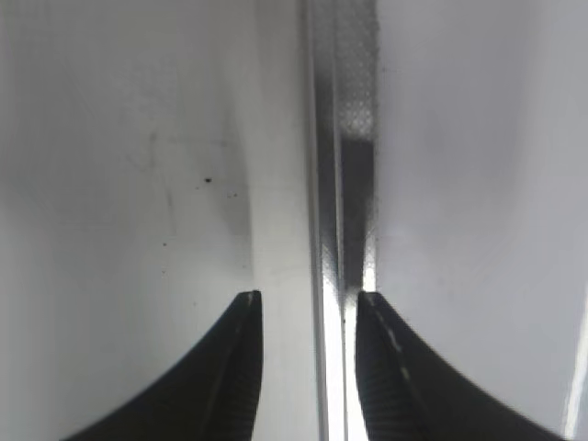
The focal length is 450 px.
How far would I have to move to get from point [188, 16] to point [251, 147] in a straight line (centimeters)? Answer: 3.6 centimeters
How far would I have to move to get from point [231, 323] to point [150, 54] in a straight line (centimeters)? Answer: 7.0 centimeters
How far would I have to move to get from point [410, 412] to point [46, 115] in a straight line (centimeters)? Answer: 11.1 centimeters
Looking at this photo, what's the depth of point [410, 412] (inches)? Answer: 2.7 inches
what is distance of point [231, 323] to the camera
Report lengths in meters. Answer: 0.097 meters
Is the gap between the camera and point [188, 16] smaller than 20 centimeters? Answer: yes
